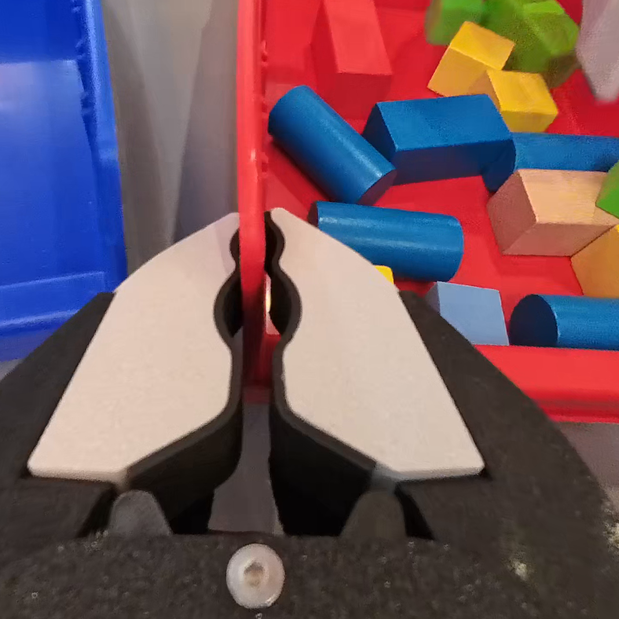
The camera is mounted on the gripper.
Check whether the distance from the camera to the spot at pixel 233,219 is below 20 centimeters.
Yep.
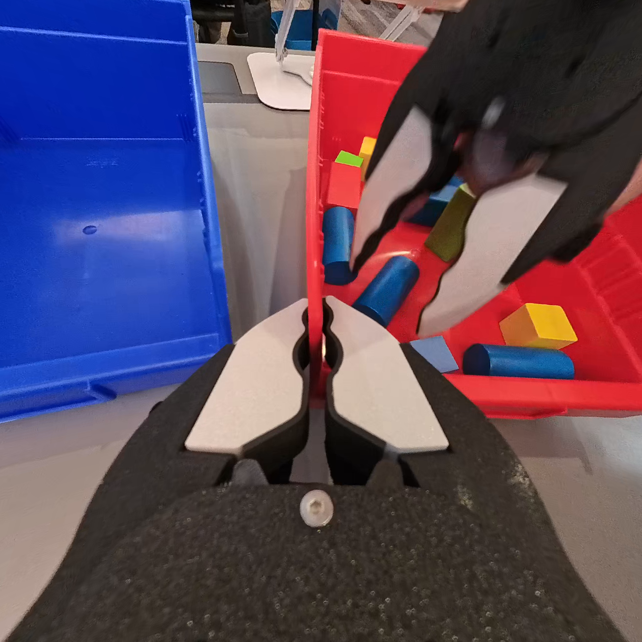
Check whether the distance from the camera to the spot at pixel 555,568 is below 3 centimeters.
Nope.
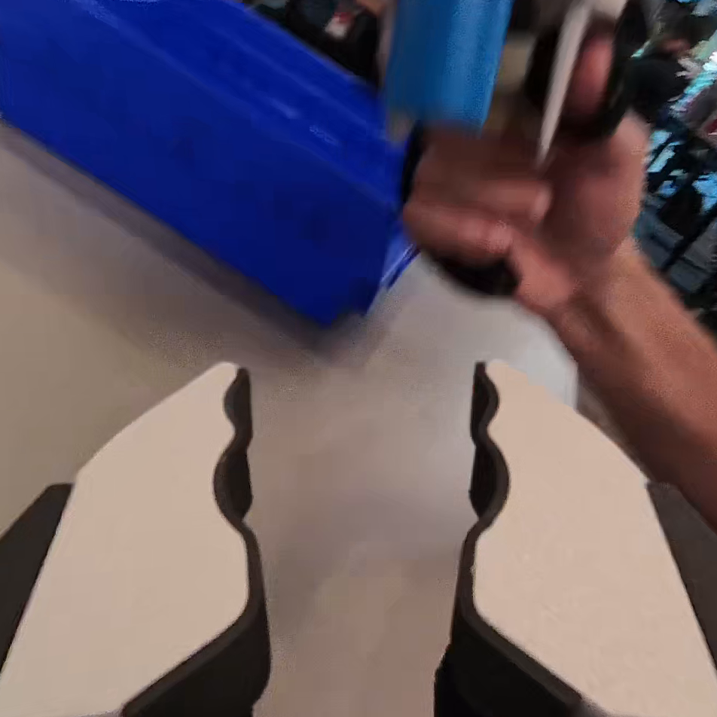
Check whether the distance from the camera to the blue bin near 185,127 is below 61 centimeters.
Yep.
